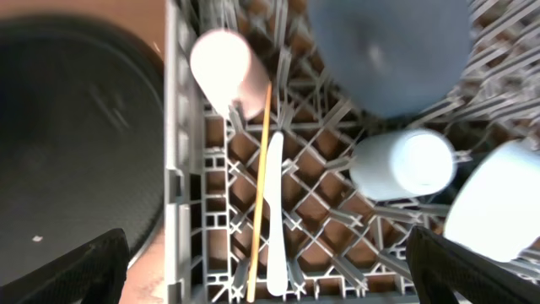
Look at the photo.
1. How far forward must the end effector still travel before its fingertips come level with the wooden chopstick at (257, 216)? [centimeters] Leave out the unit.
16.2
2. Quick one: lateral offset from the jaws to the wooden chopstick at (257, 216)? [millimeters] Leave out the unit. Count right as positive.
-11
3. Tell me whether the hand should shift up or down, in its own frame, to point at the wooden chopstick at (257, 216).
down
